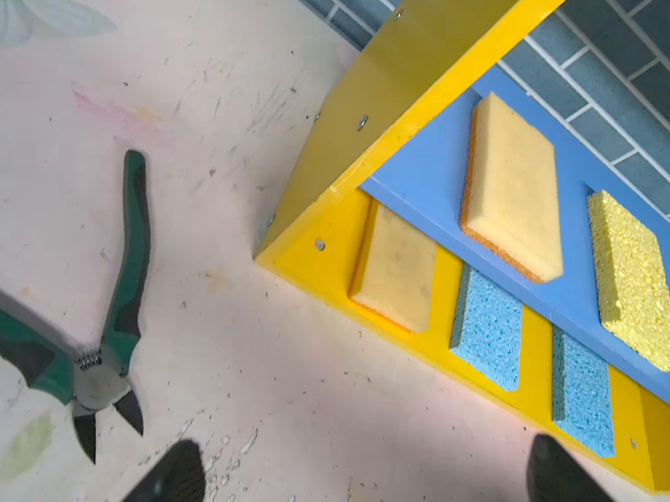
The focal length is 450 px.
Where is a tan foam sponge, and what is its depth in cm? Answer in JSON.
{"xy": [513, 196], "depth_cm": 28.7}
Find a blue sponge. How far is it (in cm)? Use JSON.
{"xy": [486, 320], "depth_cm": 43.2}
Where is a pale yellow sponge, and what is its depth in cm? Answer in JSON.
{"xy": [637, 315], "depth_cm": 32.4}
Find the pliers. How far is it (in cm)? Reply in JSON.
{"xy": [86, 381], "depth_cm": 24.8}
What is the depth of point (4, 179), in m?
0.281
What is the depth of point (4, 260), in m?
0.263
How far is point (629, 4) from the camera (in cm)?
46.6
